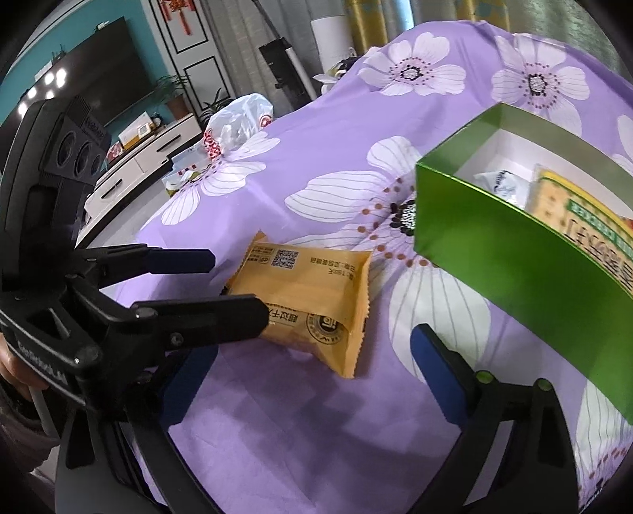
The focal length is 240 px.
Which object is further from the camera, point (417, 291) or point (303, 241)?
point (303, 241)

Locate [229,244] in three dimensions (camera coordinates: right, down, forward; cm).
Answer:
(-7.8, -1.2, 20.5)

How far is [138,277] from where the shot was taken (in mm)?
205

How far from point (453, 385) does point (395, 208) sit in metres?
0.153

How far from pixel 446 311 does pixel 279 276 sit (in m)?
0.101

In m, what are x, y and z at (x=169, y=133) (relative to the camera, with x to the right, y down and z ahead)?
(-1.176, -0.985, 1.471)

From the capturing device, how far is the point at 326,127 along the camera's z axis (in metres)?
0.320

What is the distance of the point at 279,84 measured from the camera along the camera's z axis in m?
1.030

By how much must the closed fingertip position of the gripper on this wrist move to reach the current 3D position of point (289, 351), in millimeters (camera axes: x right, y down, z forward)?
(-18, 18, 5)

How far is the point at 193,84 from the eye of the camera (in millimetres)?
1527

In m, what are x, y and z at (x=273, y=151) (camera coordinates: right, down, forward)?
(-0.060, -0.145, 0.304)

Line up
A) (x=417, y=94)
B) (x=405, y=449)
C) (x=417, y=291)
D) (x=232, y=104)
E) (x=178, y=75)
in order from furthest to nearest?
(x=178, y=75) > (x=232, y=104) > (x=417, y=94) > (x=417, y=291) > (x=405, y=449)

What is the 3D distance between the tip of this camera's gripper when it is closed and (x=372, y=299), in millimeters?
39

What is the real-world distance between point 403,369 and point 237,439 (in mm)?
101

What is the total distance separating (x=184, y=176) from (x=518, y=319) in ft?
2.483

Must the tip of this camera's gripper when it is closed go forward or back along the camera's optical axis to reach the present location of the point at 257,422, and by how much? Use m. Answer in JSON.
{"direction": "back", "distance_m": 0.021}

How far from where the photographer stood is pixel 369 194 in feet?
0.675

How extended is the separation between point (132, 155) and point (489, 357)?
84.58 inches

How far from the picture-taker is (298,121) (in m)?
0.362

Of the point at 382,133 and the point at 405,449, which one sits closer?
the point at 405,449

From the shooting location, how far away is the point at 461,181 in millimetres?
96

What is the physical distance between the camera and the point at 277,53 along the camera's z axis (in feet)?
2.882

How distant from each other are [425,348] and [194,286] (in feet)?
0.570

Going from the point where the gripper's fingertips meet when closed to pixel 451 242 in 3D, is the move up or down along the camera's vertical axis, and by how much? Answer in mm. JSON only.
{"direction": "up", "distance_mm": 46}

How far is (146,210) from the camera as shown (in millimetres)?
1488

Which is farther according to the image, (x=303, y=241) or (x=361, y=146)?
(x=361, y=146)

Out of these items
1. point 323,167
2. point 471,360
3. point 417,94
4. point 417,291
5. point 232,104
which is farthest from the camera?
point 232,104
